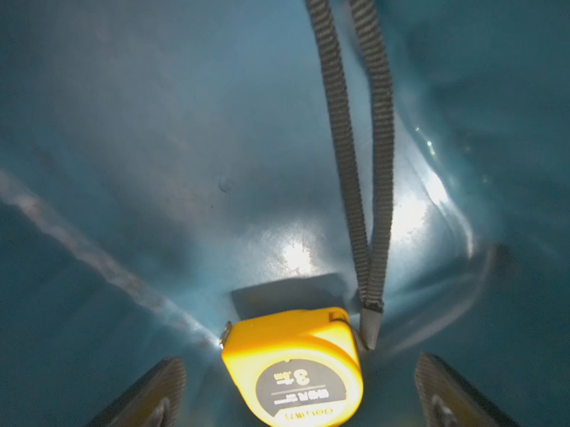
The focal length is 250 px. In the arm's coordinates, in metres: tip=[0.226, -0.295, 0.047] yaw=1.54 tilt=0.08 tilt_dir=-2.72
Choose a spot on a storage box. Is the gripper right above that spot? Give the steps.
Storage box: pixel (143, 157)
Going straight down, the gripper lands at: (283, 344)
Error right in the image ≈ -0.057 m
Error up in the image ≈ 0.066 m
Image right, in the arm's axes = (cos(yaw), sin(yaw)) = (cos(1.54), sin(1.54)) = (0.031, 1.000)
Image up, in the arm's axes = (-sin(yaw), cos(yaw)) = (-1.000, 0.031)
Move = error right * image right + error up * image up = -0.057 * (0.031, 1.000) + 0.066 * (-1.000, 0.031) = (-0.068, -0.055) m
Goal = tip + move = (0.226, -0.295) + (-0.068, -0.055) = (0.158, -0.350) m
Length of the move = sqrt((-0.068)^2 + (-0.055)^2) = 0.087 m
Lined up (within 0.02 m)? 0.087 >= 0.02, so no
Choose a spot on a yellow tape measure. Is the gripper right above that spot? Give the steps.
Yellow tape measure: pixel (293, 372)
Going straight down, the gripper lands at: (283, 344)
Error right in the image ≈ 0.004 m
Error up in the image ≈ -0.012 m
Image right, in the arm's axes = (cos(yaw), sin(yaw)) = (cos(1.54), sin(1.54)) = (0.031, 1.000)
Image up, in the arm's axes = (-sin(yaw), cos(yaw)) = (-1.000, 0.031)
Move = error right * image right + error up * image up = 0.004 * (0.031, 1.000) + (-0.012) * (-1.000, 0.031) = (0.012, 0.004) m
Goal = tip + move = (0.226, -0.295) + (0.012, 0.004) = (0.238, -0.291) m
Length of the move = sqrt(0.012^2 + 0.004^2) = 0.013 m
Lined up (within 0.02 m)? 0.013 < 0.02, so yes
